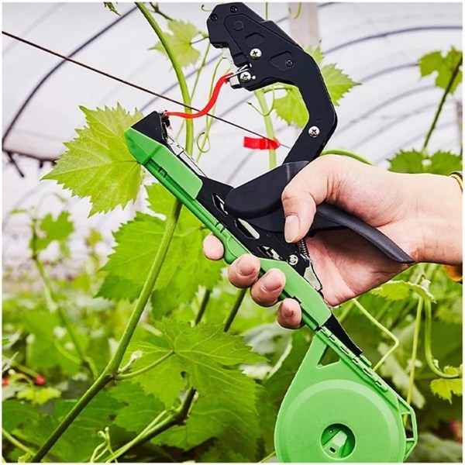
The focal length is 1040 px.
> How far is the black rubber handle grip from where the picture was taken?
67.8 cm
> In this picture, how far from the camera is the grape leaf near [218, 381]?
74.6 cm
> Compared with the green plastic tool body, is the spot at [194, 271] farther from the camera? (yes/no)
yes
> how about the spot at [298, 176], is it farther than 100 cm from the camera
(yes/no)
no
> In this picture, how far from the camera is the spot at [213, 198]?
66.5 cm
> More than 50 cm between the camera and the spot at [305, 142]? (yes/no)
yes
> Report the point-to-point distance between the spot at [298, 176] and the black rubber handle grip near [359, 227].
5.4 cm
